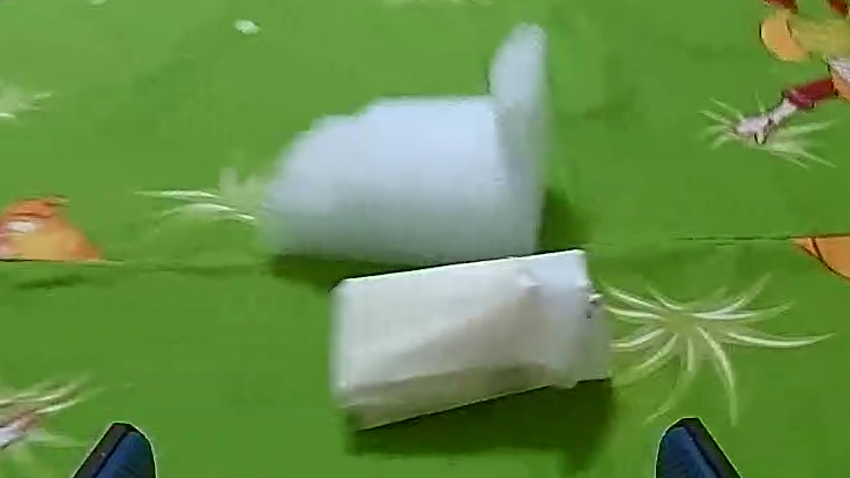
Prompt: Is the tissue wad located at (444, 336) small enough across to fit between gripper fingers set to 2.9 inches? True or false?
Response: true

Prompt: Toward the tissue wad in the image: is the white foam block located at (399, 179) moved up or down?
Response: down

